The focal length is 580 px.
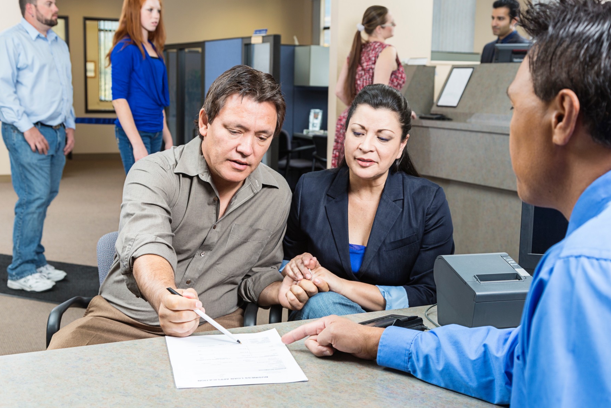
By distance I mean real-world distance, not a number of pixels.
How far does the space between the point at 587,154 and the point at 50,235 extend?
4865 millimetres

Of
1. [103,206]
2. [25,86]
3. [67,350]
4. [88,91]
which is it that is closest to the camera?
[67,350]

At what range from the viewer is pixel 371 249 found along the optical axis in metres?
1.75

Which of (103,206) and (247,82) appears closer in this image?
(247,82)

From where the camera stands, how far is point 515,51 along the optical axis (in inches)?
149

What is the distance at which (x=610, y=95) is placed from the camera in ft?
2.00

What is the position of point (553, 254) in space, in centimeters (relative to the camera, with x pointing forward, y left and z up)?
(58, -25, -5)

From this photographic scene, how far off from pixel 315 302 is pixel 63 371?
28.6 inches

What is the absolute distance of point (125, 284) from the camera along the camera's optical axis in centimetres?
161

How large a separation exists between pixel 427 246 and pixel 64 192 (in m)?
6.02

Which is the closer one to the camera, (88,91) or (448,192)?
(448,192)

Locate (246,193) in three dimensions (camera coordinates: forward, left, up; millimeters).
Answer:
(1678, 171, 32)

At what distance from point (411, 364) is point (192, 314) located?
449 mm

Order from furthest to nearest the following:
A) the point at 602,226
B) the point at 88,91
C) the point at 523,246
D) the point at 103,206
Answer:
the point at 88,91
the point at 103,206
the point at 523,246
the point at 602,226

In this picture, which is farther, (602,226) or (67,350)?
(67,350)

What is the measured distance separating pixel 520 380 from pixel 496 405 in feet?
1.27

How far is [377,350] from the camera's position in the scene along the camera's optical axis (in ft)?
3.61

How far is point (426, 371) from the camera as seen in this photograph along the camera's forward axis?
1.04 meters

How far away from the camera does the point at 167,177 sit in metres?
1.58

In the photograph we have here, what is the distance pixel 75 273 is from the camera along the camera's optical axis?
12.4 ft

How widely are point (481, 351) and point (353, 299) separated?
666 millimetres

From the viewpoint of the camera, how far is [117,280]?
162cm

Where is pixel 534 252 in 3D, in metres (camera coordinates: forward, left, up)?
(1.55, -0.61, -0.13)
